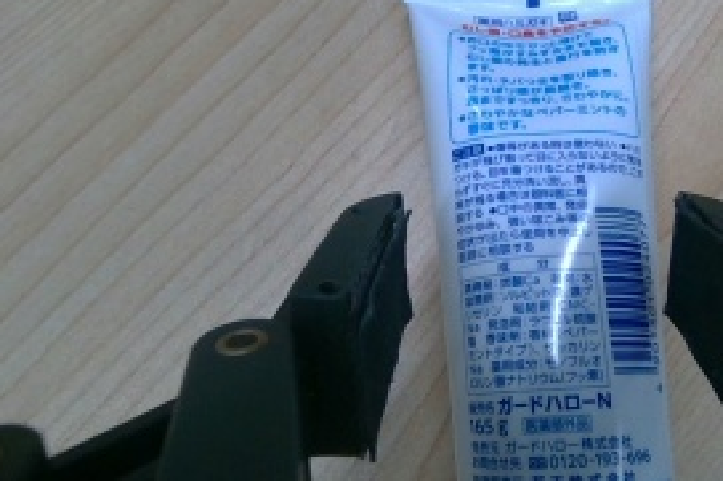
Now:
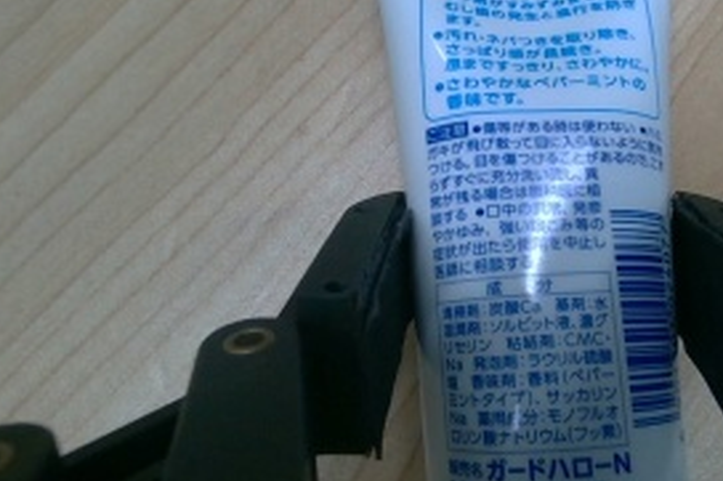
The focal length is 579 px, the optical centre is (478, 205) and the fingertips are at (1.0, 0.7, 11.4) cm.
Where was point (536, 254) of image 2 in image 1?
[536, 241]
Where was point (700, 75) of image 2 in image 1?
[680, 108]
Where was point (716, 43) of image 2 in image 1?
[692, 82]
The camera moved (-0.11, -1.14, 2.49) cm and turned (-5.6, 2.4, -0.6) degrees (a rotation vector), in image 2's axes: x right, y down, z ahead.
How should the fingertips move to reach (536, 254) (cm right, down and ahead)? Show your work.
In image 1: (536, 241)
Lens distortion: small
With the camera's turn undone = (536, 241) rotated by (5.6, -2.4, 0.6) degrees = (511, 185)
Parallax in y = 185 - 254 = -69 px
Pixels from centre = 185 - 205 = -20 px
Depth = (focal length · move down - pixels from centre · move ahead) / parallax = (579 · (-1.14) - (-20) · 2.49) / (-69) = (-660.06 - (-49.8)) / (-69) = -610.26 / (-69) = 8.8 cm
Right of the camera = (x - centre x) · depth / focal length = (536 - 478) · 8.8 / 579 = 0.9 cm
Down from the camera = (y - centre y) · depth / focal length = (254 - 205) · 8.8 / 579 = 0.7 cm
From the fingertips = (right, down, depth) - fingertips = (0.9, 0.7, 8.8) - (1.0, 0.7, 11.4) = (-0.1, 0.0, -2.6) cm
Would the fingertips close on that exact spot? yes
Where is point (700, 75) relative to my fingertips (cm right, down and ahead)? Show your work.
In image 1: (680, 108)
Lens distortion: small
With the camera's turn undone = (680, 108) rotated by (5.6, -2.4, 0.6) degrees = (658, 52)
Parallax in x = 658 - 700 = -42 px
Pixels from centre = 658 - 478 = 180 px
Depth = (focal length · move right - pixels from centre · move ahead) / parallax = (579 · (-0.11) - 180 · 2.49) / (-42) = (-63.69 - 448.2) / (-42) = -511.89 / (-42) = 12.2 cm
Right of the camera = (x - centre x) · depth / focal length = (700 - 478) · 12.2 / 579 = 4.7 cm
Down from the camera = (y - centre y) · depth / focal length = (75 - 205) · 12.2 / 579 = -2.7 cm
From the fingertips = (right, down, depth) - fingertips = (4.7, -2.7, 12.2) - (1.0, 0.7, 11.4) = (3.7, -3.4, 0.8) cm
Would the fingertips close on that exact spot? no
